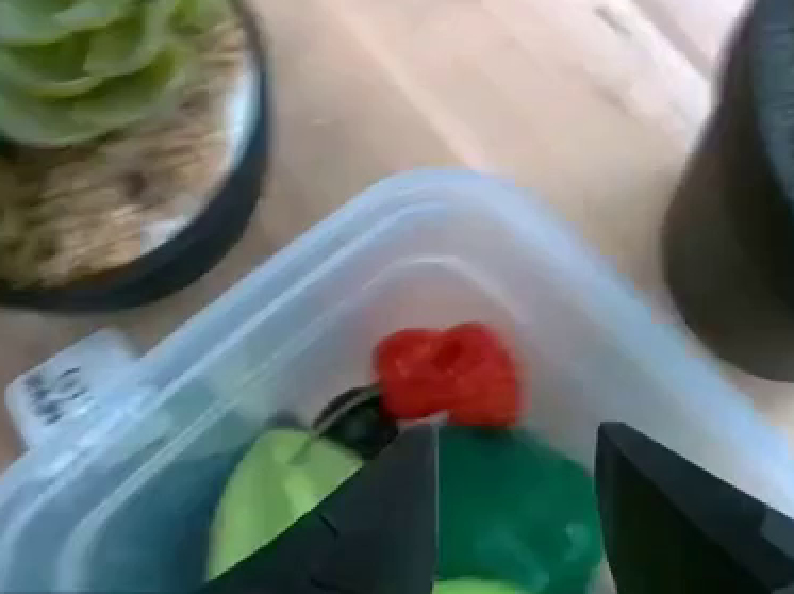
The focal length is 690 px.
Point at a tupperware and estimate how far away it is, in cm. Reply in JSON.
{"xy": [192, 409], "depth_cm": 12.8}
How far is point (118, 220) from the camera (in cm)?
15.3
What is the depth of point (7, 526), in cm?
10.5
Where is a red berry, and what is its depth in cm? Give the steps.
Location: (448, 371)
Edge pixels: (375, 374), (518, 374)
Size in the image = 518 - 375 = 143 px
Actual size: about 3.5 cm
Distance = focal length * actual size / size in the image = 690 * 3.5 / 143 = 16.9 cm
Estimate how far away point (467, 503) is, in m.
0.157
